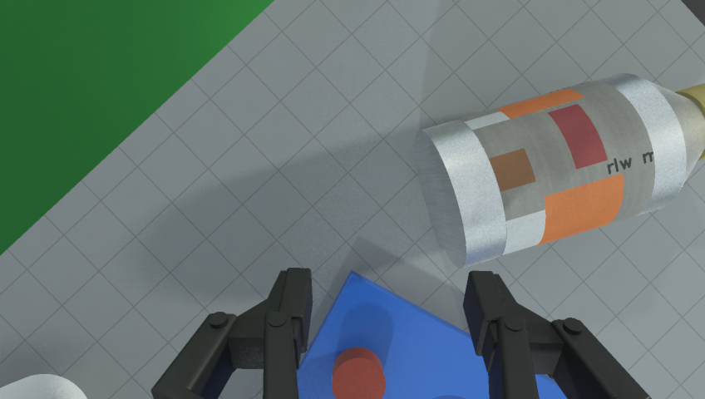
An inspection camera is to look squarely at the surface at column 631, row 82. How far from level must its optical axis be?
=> 39°
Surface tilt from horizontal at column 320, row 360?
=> 0°
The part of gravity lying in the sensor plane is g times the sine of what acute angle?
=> 2°
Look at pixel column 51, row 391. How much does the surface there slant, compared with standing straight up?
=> 5°
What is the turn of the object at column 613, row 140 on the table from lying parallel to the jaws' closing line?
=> 17°
